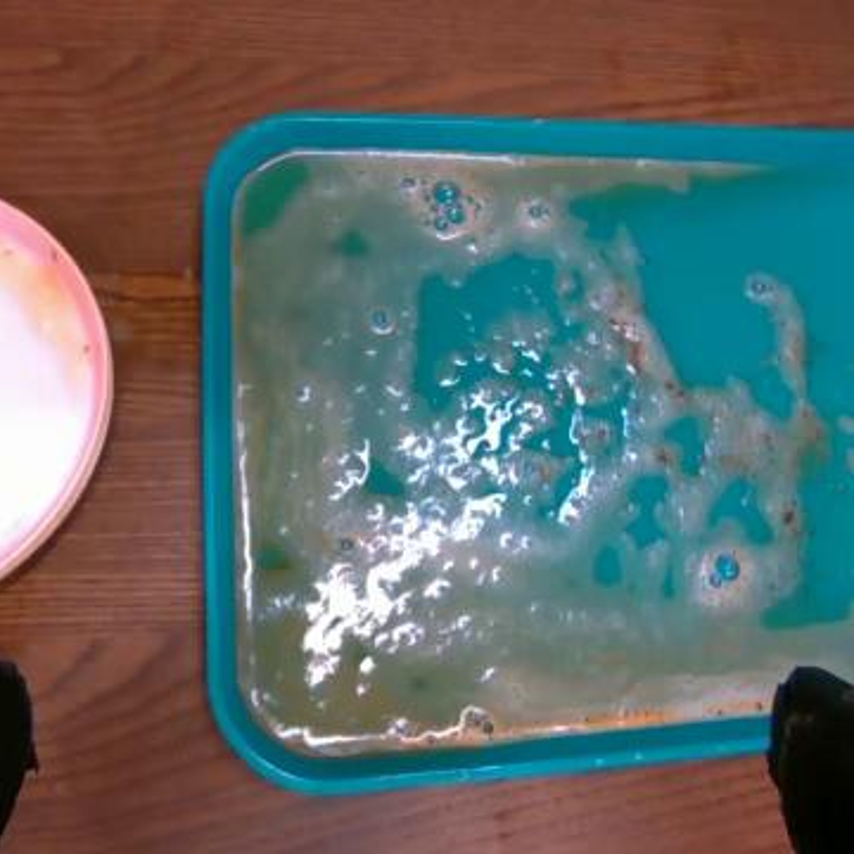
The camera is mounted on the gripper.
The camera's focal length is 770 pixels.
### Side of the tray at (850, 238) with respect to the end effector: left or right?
Relative to the gripper, the tray at (850, 238) is on the right.

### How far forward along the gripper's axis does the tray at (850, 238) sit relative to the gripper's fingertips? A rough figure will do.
To be level with the tray at (850, 238), the gripper must still advance 34 centimetres.

